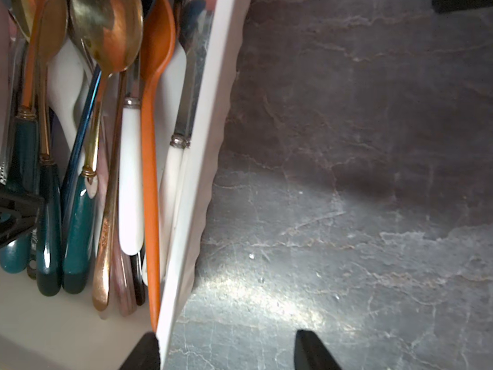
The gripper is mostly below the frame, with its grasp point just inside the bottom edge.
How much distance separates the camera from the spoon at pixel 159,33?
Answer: 15.8 cm.
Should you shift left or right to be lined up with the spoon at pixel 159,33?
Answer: Left.
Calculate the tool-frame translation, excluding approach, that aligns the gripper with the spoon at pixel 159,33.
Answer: Left: 3.7 cm, up: 8.3 cm.
